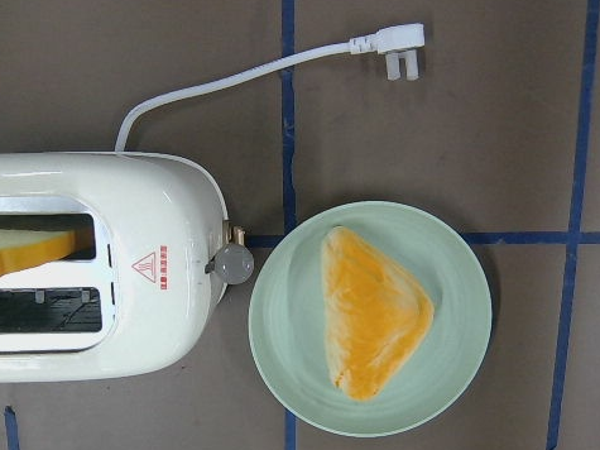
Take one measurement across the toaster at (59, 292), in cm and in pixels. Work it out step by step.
Actual size ≈ 12.9 cm
Edge pixels: (58, 153), (61, 379)
Apparent size = sqrt((61 - 58)^2 + (379 - 153)^2) = 226 px
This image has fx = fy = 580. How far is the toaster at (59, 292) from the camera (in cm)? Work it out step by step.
Depth = focal length * actual size / apparent size = 580 * 12.9 / 226 = 33.1 cm
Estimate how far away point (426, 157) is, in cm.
47.4
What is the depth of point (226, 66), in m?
0.456
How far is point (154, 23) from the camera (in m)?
0.448
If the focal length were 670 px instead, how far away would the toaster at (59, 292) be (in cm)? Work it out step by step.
Depth = focal length * actual size / apparent size = 670 * 12.9 / 226 = 38.2 cm
